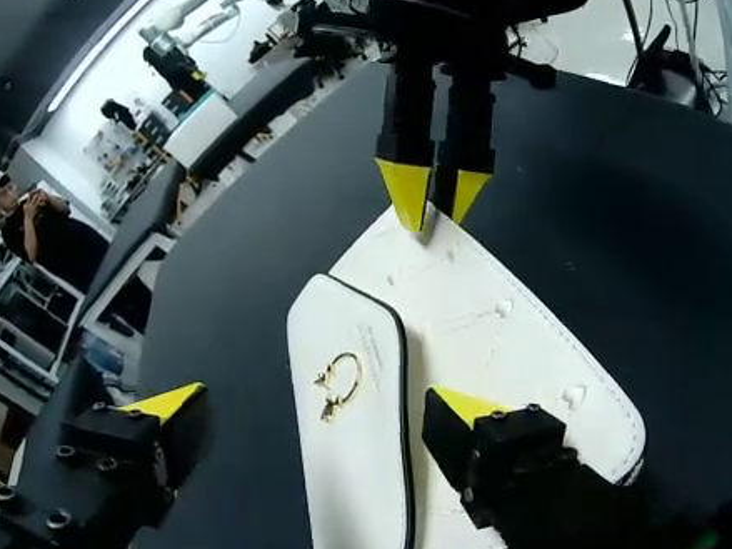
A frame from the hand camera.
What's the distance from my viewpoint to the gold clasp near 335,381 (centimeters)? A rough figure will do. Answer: 17
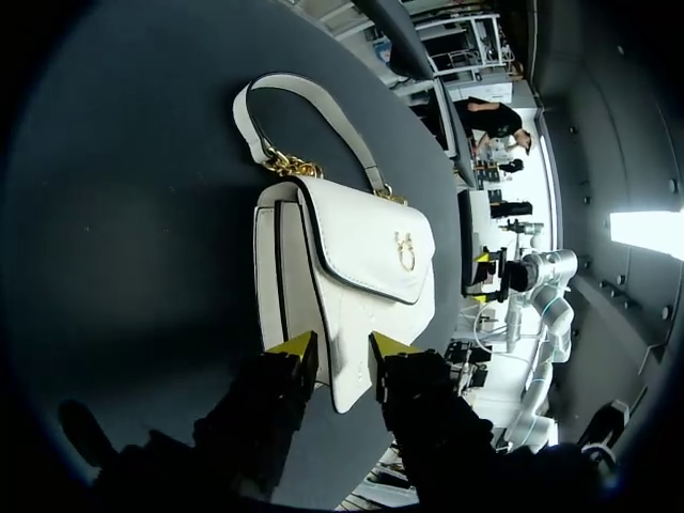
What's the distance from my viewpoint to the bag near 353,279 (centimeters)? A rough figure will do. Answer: 12
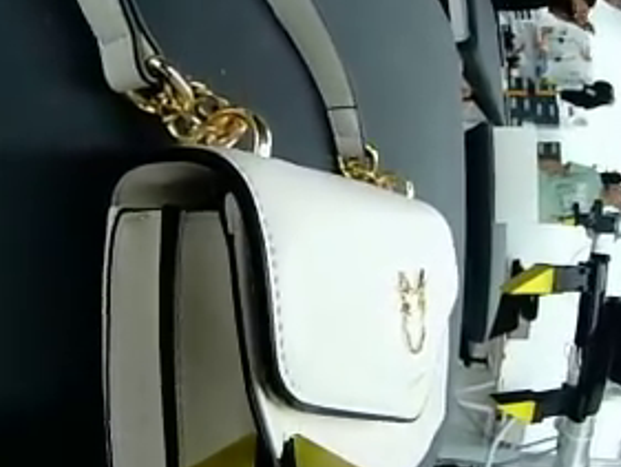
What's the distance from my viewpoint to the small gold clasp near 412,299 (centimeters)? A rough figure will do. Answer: 16
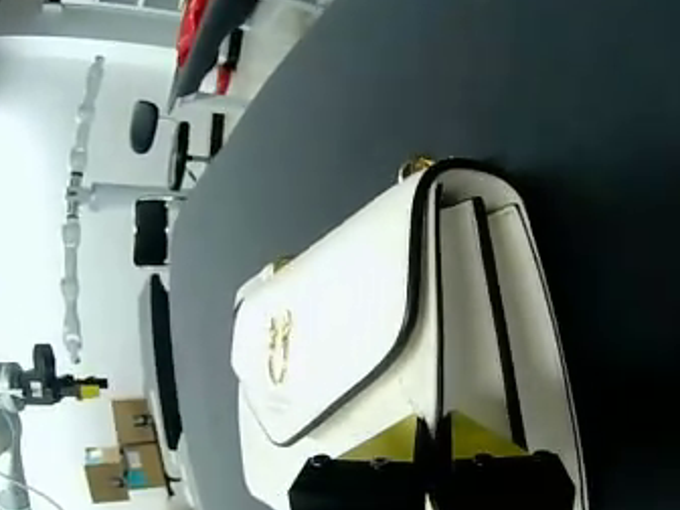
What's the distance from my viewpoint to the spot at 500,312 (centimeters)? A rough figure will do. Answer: 13
